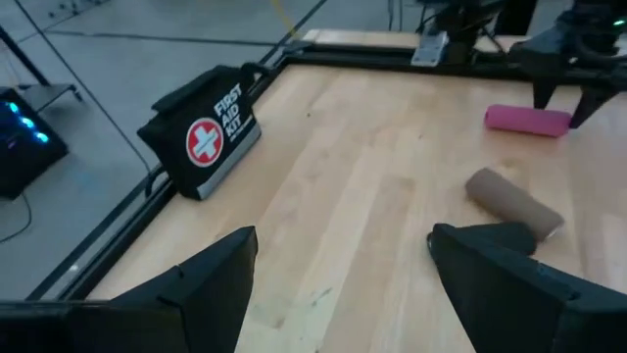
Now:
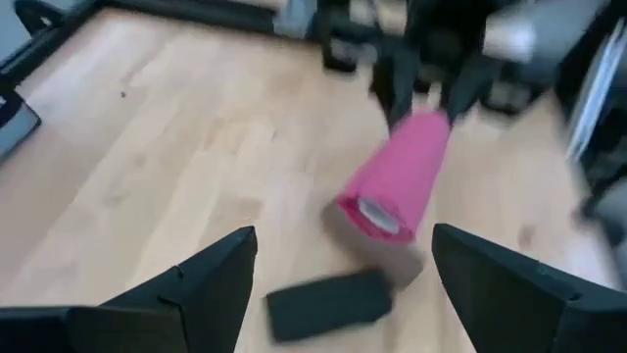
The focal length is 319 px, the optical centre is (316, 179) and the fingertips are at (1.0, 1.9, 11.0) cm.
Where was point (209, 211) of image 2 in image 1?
[377, 186]
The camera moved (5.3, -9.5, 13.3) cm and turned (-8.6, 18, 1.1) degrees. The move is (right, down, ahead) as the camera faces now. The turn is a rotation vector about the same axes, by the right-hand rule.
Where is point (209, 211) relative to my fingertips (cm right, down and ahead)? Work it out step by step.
In image 1: (377, 186)
Lens distortion: small
Without the rotation = (377, 186) rotated by (8.6, -18, -1.1) degrees = (275, 137)
Shift in y = 137 - 211 = -74 px
Pixels from centre = 137 - 179 = -42 px
Depth = (focal length · move down - pixels from centre · move ahead) / shift = (319 · (-9.5) - (-42) · 13.3) / (-74) = (-3030.5 - (-558.6)) / (-74) = -2471.9 / (-74) = 33.4 cm
Right of the camera = (x - centre x) · depth / focal length = (209 - 316) · 33.4 / 319 = -11.2 cm
Down from the camera = (y - centre y) · depth / focal length = (211 - 179) · 33.4 / 319 = 3.4 cm
Offset = (right, down, depth) - fingertips = (-11.2, 3.4, 33.4) - (1.0, 1.9, 11.0) = (-12.2, 1.5, 22.4) cm
If I closed now, would that point be between the fingertips? no
